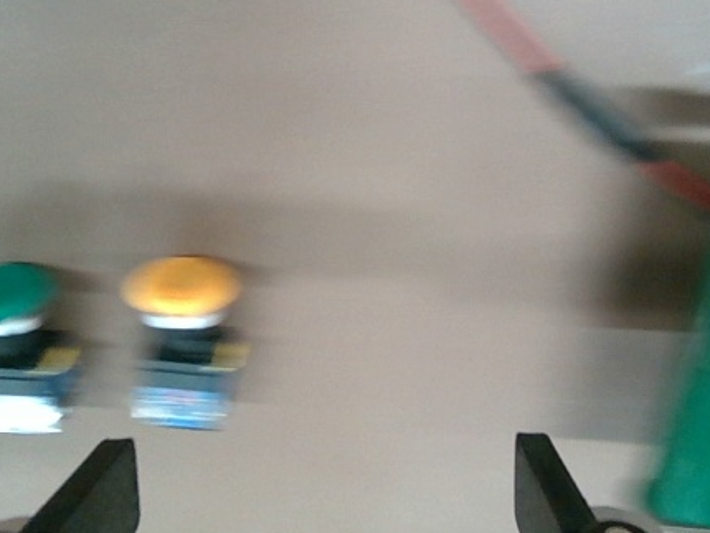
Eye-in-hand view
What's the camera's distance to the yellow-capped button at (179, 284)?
27.4 centimeters

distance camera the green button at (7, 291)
27.9 centimeters

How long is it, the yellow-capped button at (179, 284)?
5.6 centimeters

